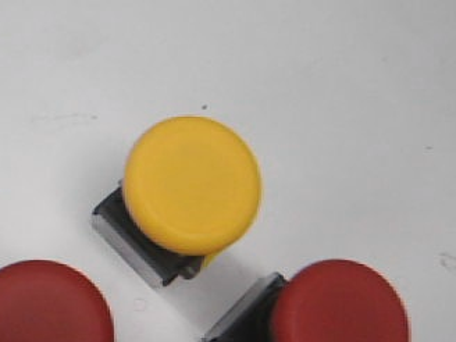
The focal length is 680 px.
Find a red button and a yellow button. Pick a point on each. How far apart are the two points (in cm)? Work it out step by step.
Red button: at (38, 327), depth ≈ 17.0 cm
Yellow button: at (192, 185), depth ≈ 18.3 cm
Difference in the image plane ≈ 5.4 cm
Depth difference = 18.3 - 17.0 = 1.3 cm
Total distance = sqrt(difference in the image plane^2 + depth difference^2) = sqrt(5.4^2 + 1.3^2) = 5.6 cm
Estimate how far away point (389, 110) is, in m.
0.282
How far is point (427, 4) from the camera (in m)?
0.294
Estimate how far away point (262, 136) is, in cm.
27.1
